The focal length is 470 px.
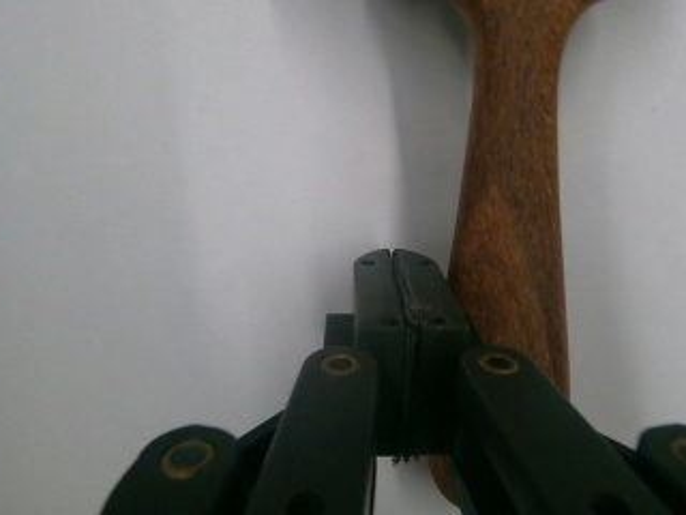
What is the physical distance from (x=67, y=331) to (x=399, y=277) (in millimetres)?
80

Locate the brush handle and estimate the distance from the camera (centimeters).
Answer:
[513,162], 8.1 centimeters

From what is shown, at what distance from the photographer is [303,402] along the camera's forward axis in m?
0.061

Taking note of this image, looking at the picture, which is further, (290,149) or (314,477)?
(290,149)

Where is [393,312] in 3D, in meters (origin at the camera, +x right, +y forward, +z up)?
(0.008, 0.077, -0.009)

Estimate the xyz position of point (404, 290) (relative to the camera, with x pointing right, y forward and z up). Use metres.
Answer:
(0.011, 0.083, -0.006)

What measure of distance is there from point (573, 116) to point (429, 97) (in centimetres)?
3.8

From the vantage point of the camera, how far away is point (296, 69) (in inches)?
4.60

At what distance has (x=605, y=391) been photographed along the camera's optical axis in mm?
115

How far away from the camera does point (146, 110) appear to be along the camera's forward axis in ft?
0.373

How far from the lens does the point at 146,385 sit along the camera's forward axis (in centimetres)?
11.0

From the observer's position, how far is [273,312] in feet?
0.369

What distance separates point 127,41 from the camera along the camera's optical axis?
115 mm

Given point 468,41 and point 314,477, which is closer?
point 314,477

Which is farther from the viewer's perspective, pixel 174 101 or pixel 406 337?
pixel 174 101

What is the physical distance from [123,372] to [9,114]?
0.067m

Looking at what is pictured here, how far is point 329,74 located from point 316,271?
1.96 inches

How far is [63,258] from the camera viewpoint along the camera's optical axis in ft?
0.363
